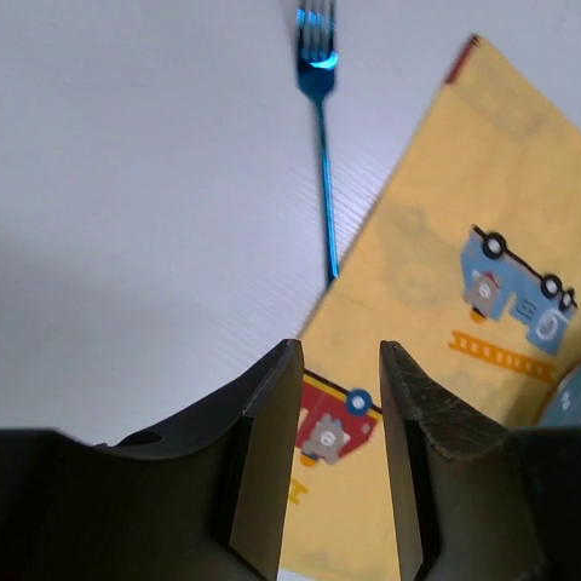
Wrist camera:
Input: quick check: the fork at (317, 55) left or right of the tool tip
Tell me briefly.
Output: From what I can see, left.
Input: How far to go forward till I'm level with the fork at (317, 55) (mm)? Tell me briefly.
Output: 200 mm ahead.
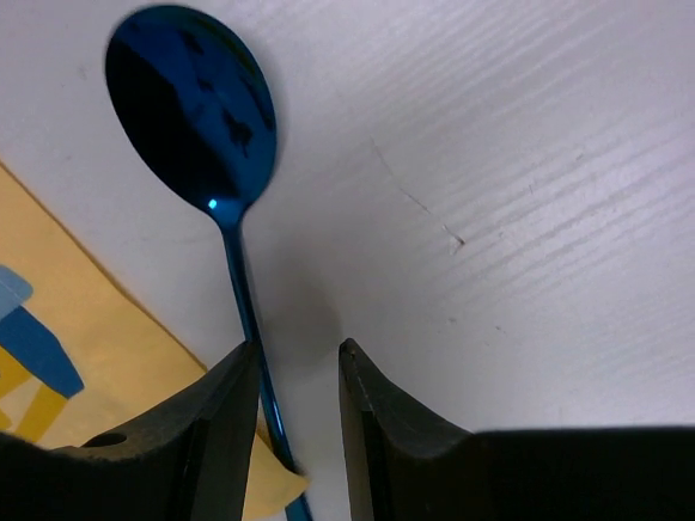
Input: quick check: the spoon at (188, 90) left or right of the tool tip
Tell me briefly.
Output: From what I can see, left.
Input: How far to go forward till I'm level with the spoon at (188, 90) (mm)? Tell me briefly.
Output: 29 mm ahead.
